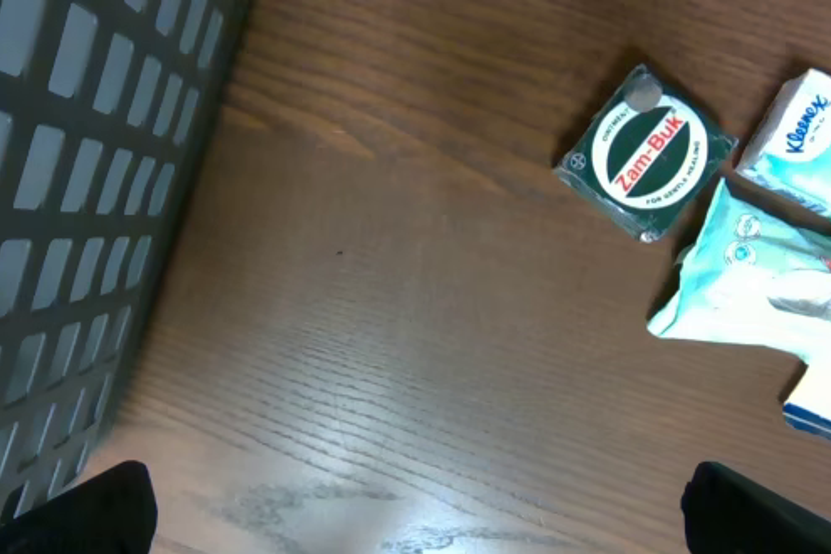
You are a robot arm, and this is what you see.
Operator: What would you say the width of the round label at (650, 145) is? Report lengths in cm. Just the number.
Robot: 5
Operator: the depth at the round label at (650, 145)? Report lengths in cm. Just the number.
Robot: 27
